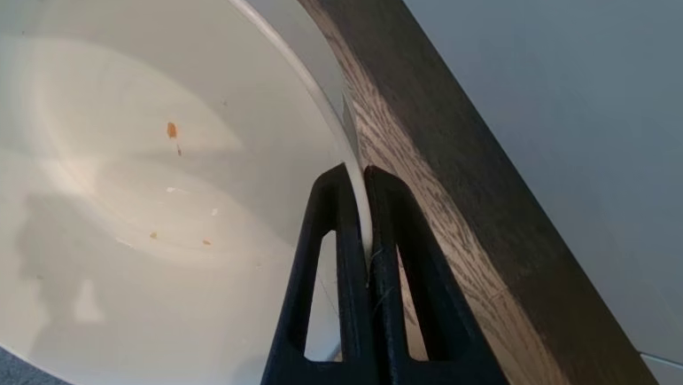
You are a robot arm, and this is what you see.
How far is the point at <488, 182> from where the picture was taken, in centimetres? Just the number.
68.8

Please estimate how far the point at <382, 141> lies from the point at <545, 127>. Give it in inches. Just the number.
9.5

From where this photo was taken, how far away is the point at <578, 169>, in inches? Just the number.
18.3

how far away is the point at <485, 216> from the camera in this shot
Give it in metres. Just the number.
0.683

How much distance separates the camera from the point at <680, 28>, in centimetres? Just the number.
29.4

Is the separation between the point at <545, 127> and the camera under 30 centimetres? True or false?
false

